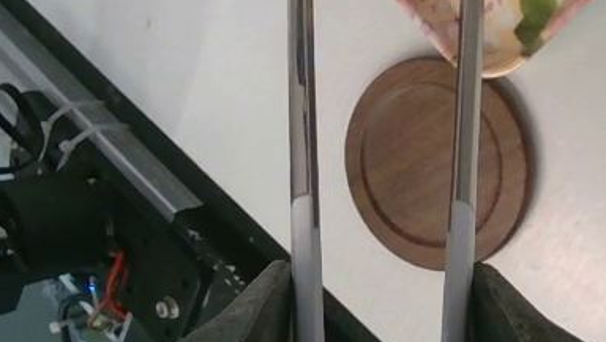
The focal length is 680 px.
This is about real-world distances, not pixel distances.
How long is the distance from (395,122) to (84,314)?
11.43 inches

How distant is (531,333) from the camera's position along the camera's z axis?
3.85 inches

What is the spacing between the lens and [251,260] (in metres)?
0.378

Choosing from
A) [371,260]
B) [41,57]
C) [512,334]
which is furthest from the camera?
[41,57]

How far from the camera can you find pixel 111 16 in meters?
0.422

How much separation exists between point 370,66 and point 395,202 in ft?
0.199

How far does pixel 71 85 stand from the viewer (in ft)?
1.506

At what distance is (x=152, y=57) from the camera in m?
0.401

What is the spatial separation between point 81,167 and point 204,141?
4.06 inches

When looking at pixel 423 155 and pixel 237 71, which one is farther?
pixel 237 71

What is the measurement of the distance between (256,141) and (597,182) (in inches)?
6.93

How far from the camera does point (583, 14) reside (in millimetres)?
233

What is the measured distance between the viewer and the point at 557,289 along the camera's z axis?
25.3 cm

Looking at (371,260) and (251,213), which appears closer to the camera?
(371,260)

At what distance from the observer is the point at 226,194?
38.2cm

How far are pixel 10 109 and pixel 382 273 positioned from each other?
0.944 feet

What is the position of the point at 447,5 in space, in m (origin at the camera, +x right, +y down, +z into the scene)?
(0.058, -0.065, 0.266)

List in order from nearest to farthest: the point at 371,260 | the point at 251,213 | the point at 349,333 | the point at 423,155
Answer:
the point at 423,155
the point at 371,260
the point at 349,333
the point at 251,213

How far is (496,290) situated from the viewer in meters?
0.118

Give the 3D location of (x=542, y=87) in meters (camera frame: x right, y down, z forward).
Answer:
(0.090, -0.031, 0.247)

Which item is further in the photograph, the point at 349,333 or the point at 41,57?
the point at 41,57

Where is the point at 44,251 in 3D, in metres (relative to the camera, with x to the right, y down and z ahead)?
(-0.141, 0.045, 0.397)

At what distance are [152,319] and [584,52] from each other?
300mm
